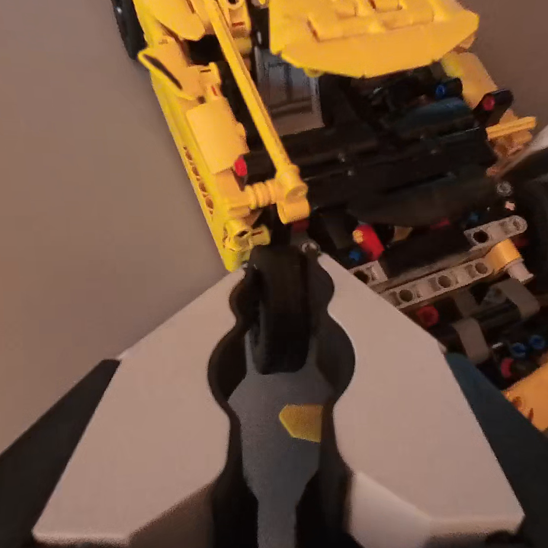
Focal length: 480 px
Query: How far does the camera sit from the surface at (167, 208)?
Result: 20.0 cm
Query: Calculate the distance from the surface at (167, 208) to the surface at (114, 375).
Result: 12.0 cm
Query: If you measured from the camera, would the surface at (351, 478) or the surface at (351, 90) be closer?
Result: the surface at (351, 478)
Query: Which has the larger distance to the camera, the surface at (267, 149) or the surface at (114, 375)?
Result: the surface at (267, 149)
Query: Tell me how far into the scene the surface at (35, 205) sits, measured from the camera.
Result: 19.5 cm
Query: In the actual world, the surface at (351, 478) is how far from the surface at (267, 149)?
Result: 10.7 cm
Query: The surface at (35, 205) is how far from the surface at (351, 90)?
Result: 12.9 cm
